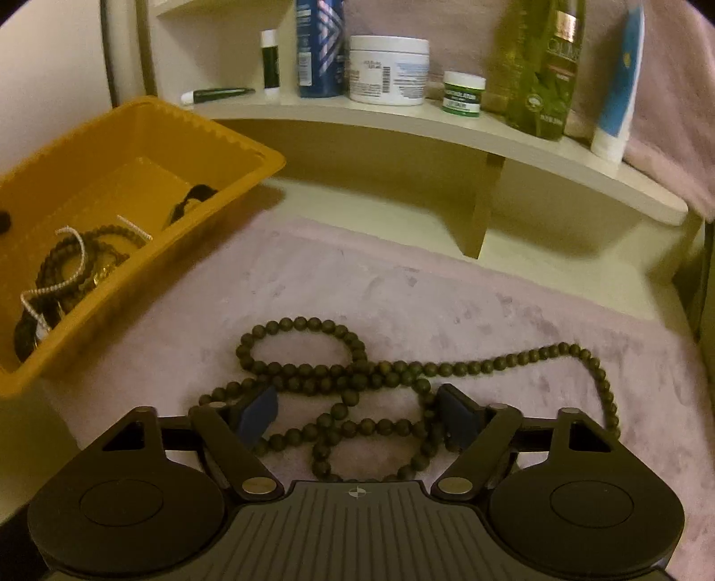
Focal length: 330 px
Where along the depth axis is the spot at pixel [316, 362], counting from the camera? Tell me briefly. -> 6.9 in, roughly.
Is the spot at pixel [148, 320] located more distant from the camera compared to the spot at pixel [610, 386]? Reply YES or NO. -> YES.
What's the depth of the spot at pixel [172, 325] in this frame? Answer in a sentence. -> The spot at pixel [172, 325] sits about 7.5 in away.
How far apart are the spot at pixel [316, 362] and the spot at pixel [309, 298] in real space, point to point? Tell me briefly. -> 2.0 in or so.
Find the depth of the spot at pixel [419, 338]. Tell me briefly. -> 7.4 in.
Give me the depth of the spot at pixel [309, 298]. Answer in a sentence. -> The spot at pixel [309, 298] sits about 8.2 in away.
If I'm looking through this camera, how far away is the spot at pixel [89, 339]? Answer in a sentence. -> That's 6.9 in.
